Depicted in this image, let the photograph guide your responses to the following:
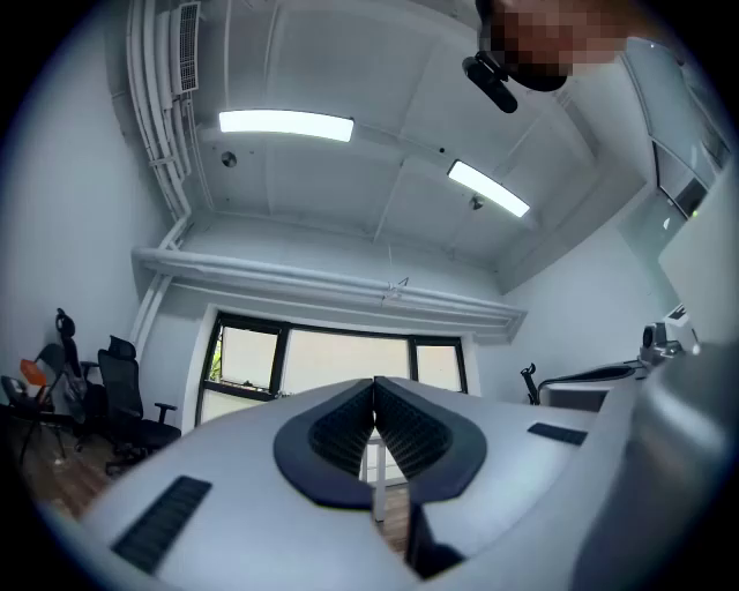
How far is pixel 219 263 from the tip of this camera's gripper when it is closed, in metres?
1.881

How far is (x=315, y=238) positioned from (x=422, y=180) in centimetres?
160.8

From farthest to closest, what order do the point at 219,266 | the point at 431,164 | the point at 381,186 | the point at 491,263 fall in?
the point at 491,263, the point at 381,186, the point at 431,164, the point at 219,266

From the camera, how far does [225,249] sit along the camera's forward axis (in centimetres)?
177.4

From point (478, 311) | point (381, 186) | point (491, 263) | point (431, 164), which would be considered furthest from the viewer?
point (491, 263)

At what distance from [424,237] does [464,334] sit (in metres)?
1.690

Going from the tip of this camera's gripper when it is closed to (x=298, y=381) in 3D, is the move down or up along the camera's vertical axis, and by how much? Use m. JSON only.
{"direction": "down", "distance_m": 0.956}

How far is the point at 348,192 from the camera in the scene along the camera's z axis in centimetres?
211.2

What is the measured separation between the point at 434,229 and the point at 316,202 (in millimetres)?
1837

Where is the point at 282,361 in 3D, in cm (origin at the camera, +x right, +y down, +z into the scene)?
(-101.3, 76.5, 178.7)

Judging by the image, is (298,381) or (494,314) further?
(494,314)

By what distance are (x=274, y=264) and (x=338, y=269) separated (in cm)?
83.7

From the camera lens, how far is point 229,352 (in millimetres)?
1793

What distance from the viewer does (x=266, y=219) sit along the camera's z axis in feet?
7.079

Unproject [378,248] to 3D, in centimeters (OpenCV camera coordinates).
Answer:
(9.8, -68.1, 252.2)

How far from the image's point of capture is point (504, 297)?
9.789 ft

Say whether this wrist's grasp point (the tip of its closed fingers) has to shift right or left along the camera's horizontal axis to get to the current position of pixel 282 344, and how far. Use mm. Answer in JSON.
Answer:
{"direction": "left", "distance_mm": 1055}

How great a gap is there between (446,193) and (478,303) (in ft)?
5.085

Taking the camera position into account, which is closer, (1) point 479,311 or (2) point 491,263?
(1) point 479,311

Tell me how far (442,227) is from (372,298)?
68.67 inches

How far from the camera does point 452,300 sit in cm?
193.9

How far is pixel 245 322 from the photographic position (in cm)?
187.4

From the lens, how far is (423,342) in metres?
2.444

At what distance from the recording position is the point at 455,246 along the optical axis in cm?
291.8

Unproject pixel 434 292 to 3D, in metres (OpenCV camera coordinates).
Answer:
(0.703, -0.024, 1.875)

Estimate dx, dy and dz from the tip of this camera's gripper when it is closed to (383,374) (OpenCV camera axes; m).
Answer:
(0.153, 0.985, 2.035)
